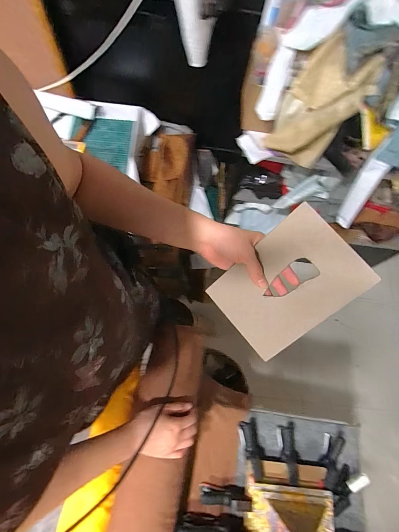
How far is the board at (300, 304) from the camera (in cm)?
37.7
